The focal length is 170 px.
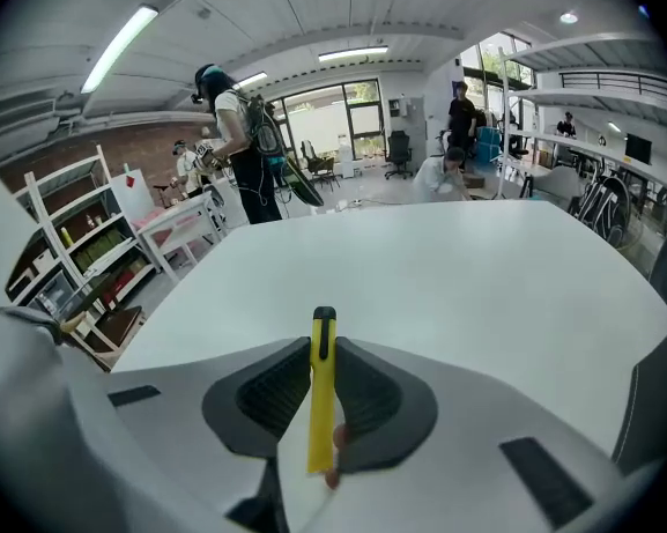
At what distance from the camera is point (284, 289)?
0.19 meters

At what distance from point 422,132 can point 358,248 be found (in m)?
4.93

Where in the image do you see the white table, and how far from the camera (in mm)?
[451, 278], 164 mm

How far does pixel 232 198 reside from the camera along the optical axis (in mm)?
3567

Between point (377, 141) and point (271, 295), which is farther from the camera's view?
point (377, 141)

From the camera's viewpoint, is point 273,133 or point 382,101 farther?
point 382,101

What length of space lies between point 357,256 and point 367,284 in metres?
0.05

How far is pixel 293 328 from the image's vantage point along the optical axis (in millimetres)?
152

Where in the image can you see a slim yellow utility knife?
(321, 391)

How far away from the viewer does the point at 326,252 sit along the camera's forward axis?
0.24 m

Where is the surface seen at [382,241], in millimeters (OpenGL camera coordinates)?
(67, 35, -237)

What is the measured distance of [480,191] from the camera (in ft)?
7.92

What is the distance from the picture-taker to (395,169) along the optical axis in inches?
147.58

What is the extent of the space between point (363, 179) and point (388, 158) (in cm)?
76.1

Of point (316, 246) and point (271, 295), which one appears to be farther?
point (316, 246)

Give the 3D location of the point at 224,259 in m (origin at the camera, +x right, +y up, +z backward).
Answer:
(-0.186, 0.011, -0.269)

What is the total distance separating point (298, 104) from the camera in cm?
346.6

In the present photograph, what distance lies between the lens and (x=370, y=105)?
136.56 inches

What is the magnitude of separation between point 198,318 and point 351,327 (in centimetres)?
17.8
